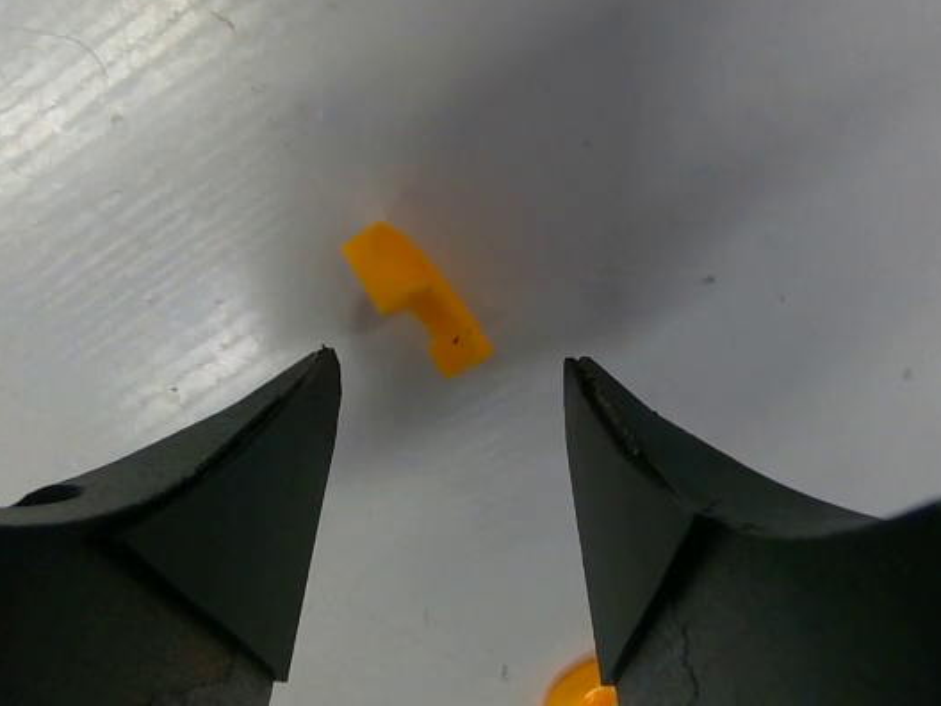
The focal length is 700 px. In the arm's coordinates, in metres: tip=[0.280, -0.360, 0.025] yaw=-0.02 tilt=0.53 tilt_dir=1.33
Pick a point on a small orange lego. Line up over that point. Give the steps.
Small orange lego: pixel (417, 296)
Going straight down, the gripper lands at: (444, 337)
Error right in the picture: about -0.005 m
Error up in the picture: about 0.012 m
Picture right, in the arm's axes = (cos(yaw), sin(yaw)) = (cos(-0.02), sin(-0.02)) = (1.000, -0.020)
Picture up, in the arm's axes = (-sin(yaw), cos(yaw)) = (0.020, 1.000)
Move = error right * picture right + error up * picture up = -0.005 * (1.000, -0.020) + 0.012 * (0.020, 1.000) = (-0.005, 0.012) m
New position = tip + move = (0.280, -0.360) + (-0.005, 0.012) = (0.275, -0.348) m
Distance to move = sqrt((-0.005)^2 + 0.012^2) = 0.013 m
Lined up before moving (within 0.02 m)? 0.013 < 0.02, so yes
